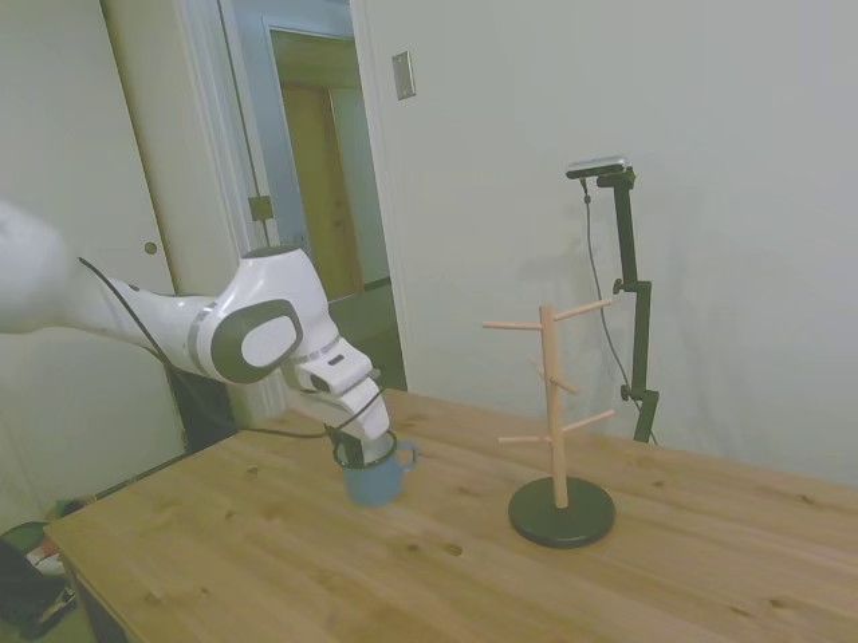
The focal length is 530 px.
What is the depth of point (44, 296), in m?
0.425
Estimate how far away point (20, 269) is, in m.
0.405
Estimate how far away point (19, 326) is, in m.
0.428
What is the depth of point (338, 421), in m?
0.697
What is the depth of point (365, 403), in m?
0.648
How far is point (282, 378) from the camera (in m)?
0.758
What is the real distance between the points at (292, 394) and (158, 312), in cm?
22.1
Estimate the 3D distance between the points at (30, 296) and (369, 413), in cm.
36.2
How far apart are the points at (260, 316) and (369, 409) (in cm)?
17.6
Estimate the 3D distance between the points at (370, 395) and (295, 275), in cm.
17.2
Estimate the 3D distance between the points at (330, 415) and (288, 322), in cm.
16.7
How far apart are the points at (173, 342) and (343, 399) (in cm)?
20.5
